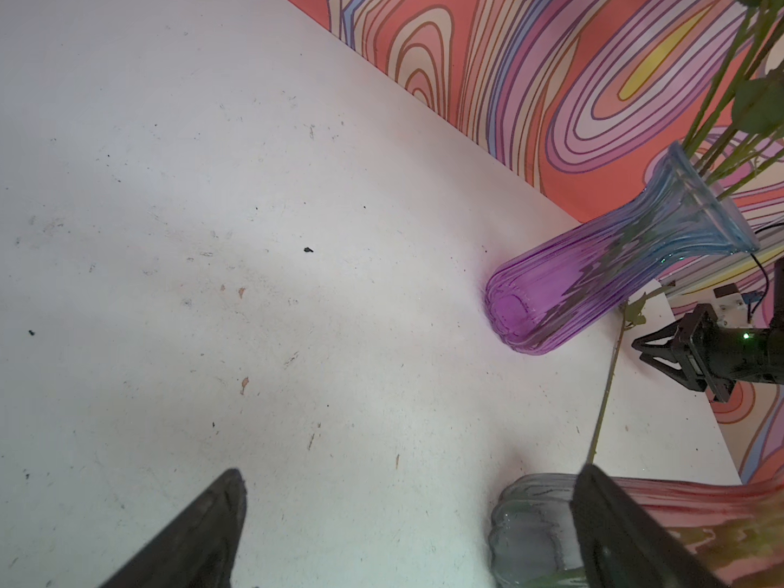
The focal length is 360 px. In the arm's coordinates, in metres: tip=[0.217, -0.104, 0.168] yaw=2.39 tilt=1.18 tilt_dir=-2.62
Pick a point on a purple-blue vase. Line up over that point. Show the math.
Purple-blue vase: at (567, 281)
Spot straight below the gripper: (234, 532)
Gap right in the image ≈ 0.233 m
Gap up in the image ≈ 0.190 m
Image right, in the arm's axes = (cos(yaw), sin(yaw)) = (cos(2.39), sin(2.39)) = (-0.731, 0.683)
Image up, in the arm's axes = (-sin(yaw), cos(yaw)) = (-0.683, -0.731)
Move = gap right × image right + gap up × image up = 0.233 × (-0.731, 0.683) + 0.190 × (-0.683, -0.731) = (-0.300, 0.020) m
Target = tip + move = (0.217, -0.104) + (-0.300, 0.020) = (-0.083, -0.084) m
Length of the move = √((-0.300)² + 0.020²) = 0.301 m
Lined up before moving (within 0.02 m)? 0.301 ≥ 0.02, so no
